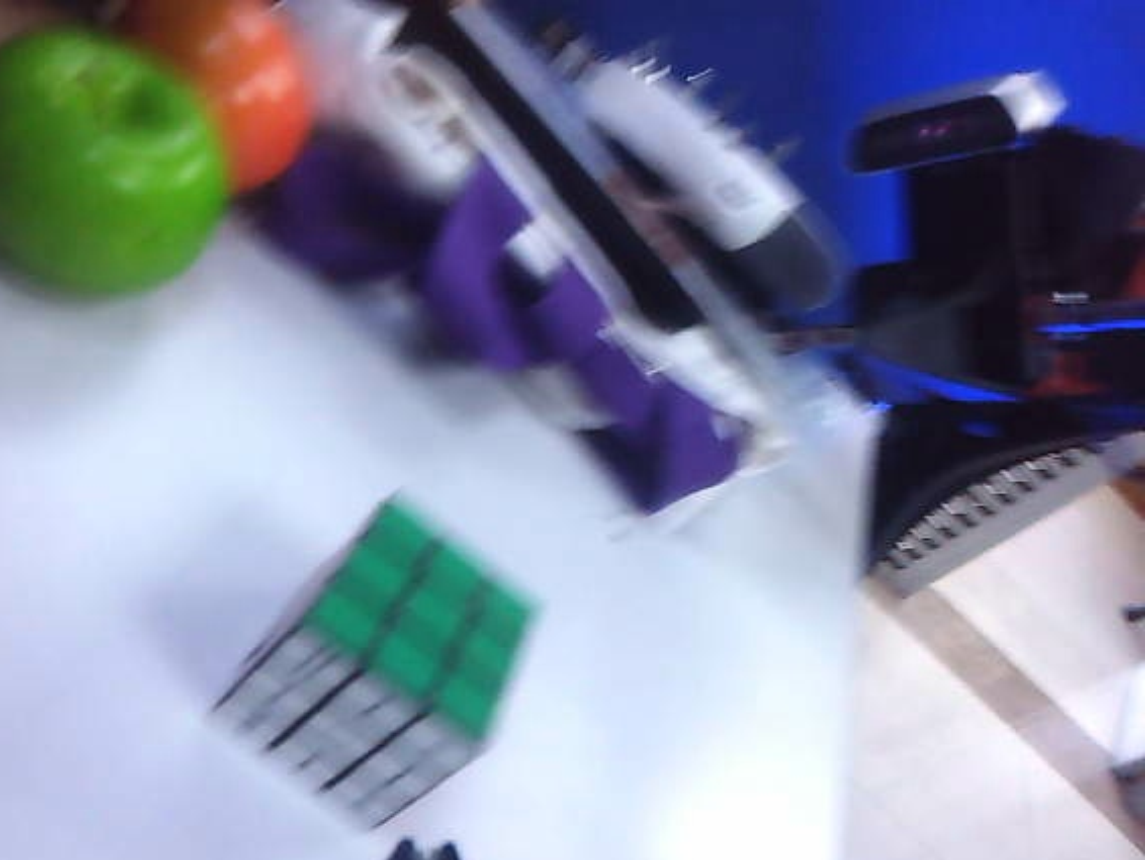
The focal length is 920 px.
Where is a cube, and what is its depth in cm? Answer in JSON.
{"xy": [369, 697], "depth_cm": 22.8}
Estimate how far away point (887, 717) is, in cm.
207.9
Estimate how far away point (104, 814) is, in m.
0.22
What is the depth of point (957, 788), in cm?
209.0
